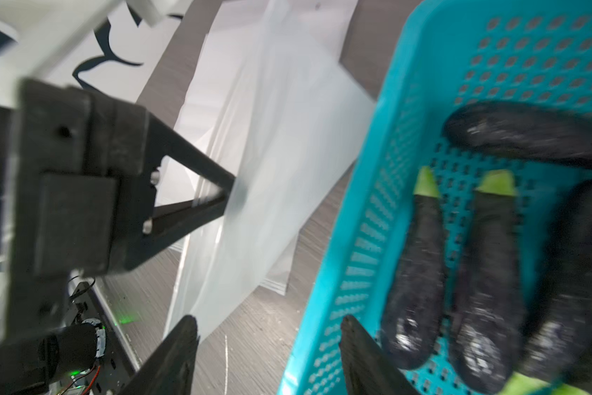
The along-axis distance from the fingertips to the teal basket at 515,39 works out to 13.1 centimetres.
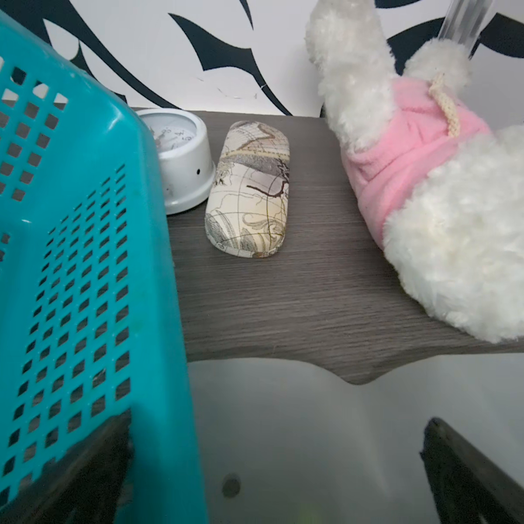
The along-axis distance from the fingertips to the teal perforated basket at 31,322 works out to 7.2 centimetres.
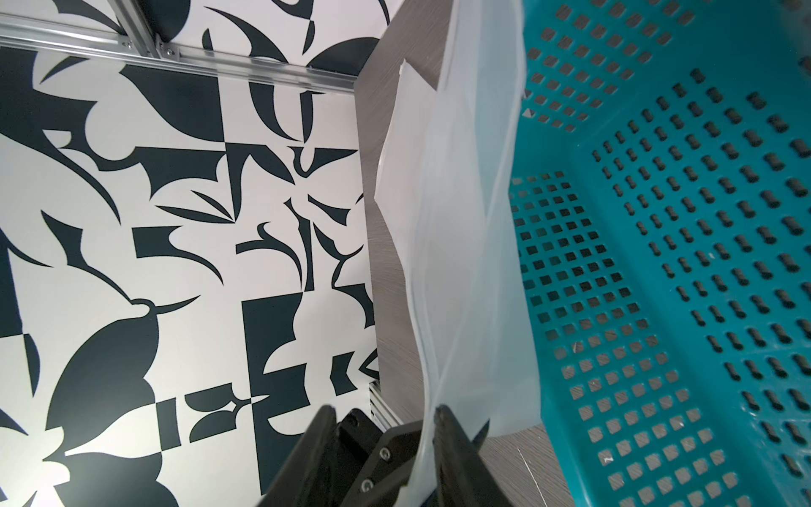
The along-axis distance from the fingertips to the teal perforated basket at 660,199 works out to 12.5 centimetres.
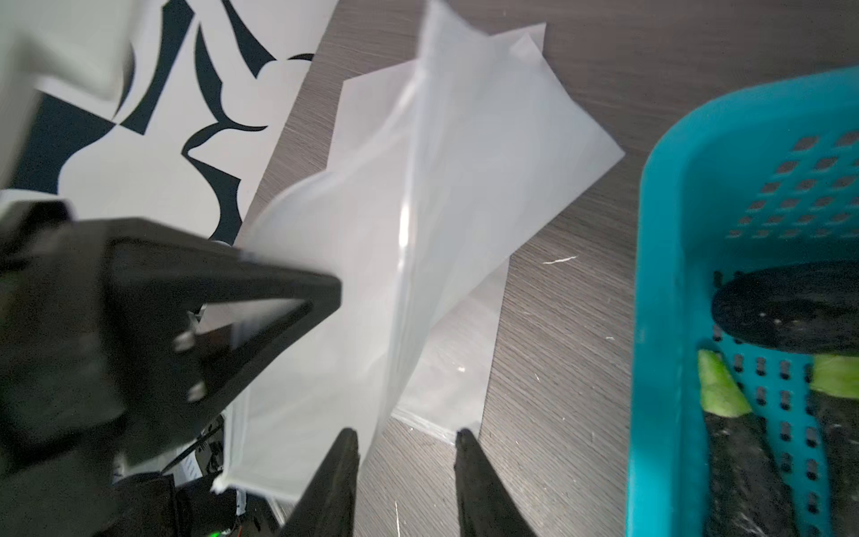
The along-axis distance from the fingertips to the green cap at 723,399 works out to 5.4 centimetres.
